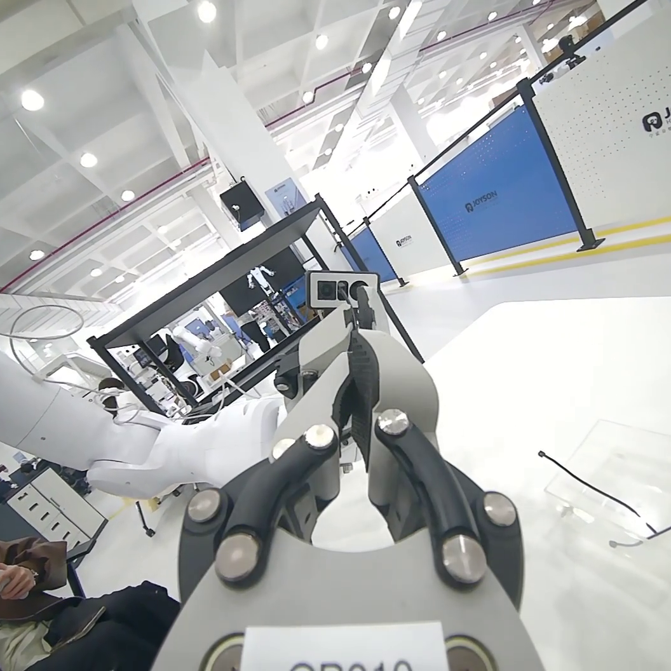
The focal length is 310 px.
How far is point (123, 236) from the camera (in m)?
4.11
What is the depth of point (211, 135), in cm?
289.0
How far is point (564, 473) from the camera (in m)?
0.30
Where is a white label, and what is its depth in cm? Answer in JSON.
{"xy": [415, 646], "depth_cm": 4.6}
